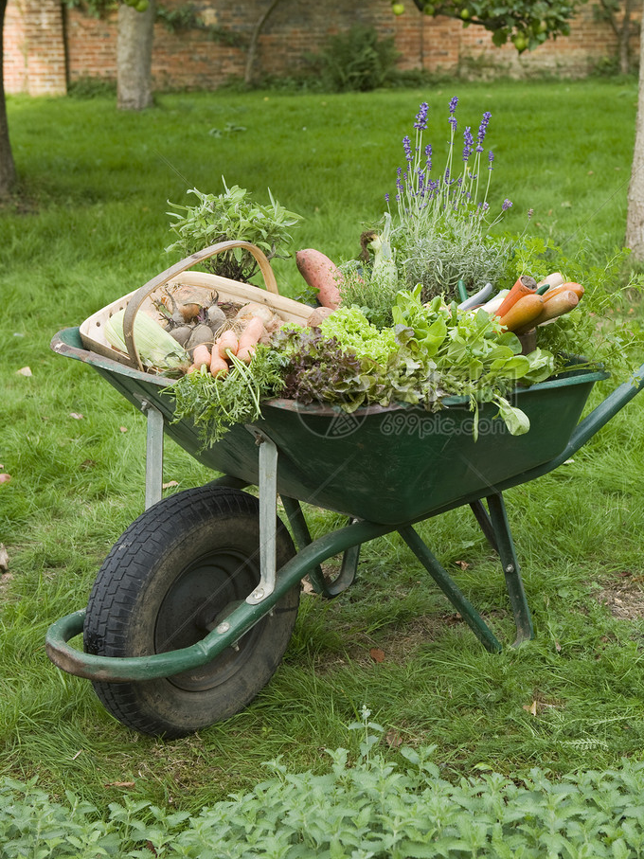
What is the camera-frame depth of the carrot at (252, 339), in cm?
211.5
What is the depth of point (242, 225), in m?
2.596
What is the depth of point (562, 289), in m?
2.201
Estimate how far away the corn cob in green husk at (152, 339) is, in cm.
222.9
